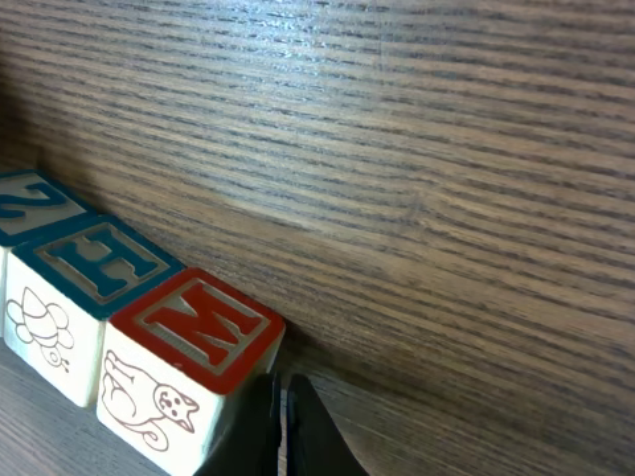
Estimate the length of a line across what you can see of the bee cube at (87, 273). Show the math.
Actual span ≈ 4.1 cm
Edge pixels: (28, 362), (122, 223)
Span in the image = √((122 - 28)² + (362 - 223)²) = 168 px
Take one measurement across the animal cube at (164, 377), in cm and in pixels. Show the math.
Actual span ≈ 4.1 cm
Edge pixels: (123, 437), (229, 287)
Span in the image = √((229 - 123)² + (437 - 287)²) = 184 px
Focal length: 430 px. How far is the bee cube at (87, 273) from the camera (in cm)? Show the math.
Depth = focal length × actual span / span in the image = 430 × 4.1 / 168 = 10.5 cm
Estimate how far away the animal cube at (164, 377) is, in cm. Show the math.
Depth = focal length × actual span / span in the image = 430 × 4.1 / 184 = 9.6 cm
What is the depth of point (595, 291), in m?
0.073
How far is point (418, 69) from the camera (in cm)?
7.4
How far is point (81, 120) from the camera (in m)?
0.113
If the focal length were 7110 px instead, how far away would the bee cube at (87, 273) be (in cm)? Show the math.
Depth = focal length × actual span / span in the image = 7110 × 4.1 / 168 = 173.5 cm
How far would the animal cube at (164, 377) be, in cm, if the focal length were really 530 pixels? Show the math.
Depth = focal length × actual span / span in the image = 530 × 4.1 / 184 = 11.8 cm
